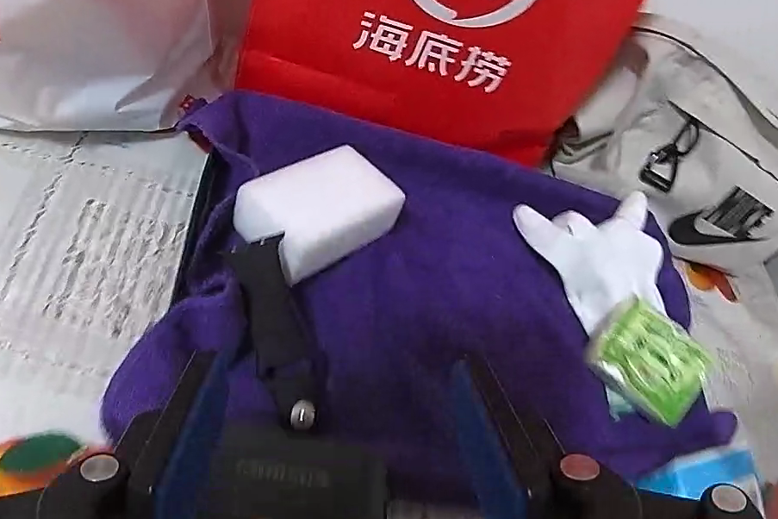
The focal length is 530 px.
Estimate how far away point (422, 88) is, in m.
0.326
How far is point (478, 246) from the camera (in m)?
0.341
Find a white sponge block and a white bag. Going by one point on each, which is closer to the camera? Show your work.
White sponge block: at (330, 202), depth ≈ 27.0 cm
White bag: at (693, 132), depth ≈ 34.2 cm
Comparison: 27.0 < 34.2
Closer to the camera: white sponge block
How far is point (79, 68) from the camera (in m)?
0.246
